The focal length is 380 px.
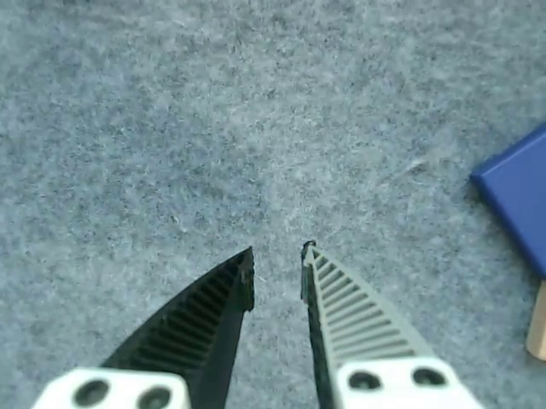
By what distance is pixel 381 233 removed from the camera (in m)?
0.148

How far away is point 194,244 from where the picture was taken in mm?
155

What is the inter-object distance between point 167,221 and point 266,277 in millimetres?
46

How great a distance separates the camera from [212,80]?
0.485 feet

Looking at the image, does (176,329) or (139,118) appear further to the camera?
(139,118)

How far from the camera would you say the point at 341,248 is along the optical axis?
15.0 centimetres

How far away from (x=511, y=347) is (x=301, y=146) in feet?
0.366

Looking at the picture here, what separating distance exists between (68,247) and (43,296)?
0.96 inches

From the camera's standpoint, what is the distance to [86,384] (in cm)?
7.2

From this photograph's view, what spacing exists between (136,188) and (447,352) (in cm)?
13.8

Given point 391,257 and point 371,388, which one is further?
point 391,257

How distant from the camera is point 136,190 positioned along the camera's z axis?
6.09 inches

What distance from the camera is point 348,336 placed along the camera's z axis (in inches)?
3.43

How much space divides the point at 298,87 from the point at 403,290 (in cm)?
8.8

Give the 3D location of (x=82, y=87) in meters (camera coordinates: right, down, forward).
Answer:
(-0.075, -0.046, 0.152)

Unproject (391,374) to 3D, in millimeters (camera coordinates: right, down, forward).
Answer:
(23, 32, 74)

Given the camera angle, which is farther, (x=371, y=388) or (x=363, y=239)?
(x=363, y=239)

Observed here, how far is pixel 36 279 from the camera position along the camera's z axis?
0.162 m

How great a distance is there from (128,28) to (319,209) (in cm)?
10.1

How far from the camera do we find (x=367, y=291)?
0.102m

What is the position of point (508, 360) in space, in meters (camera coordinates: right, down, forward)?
(0.091, 0.060, 0.149)
